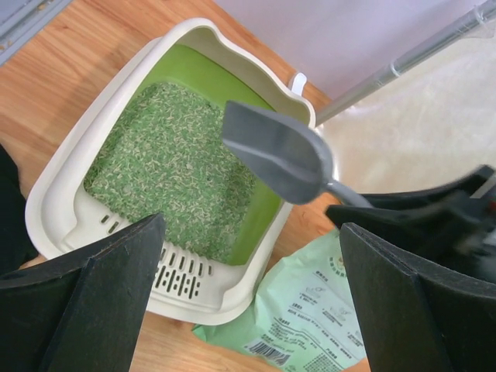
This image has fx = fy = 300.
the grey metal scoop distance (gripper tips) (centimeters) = 17
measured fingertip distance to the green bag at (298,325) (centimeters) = 29
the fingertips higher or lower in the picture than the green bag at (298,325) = higher
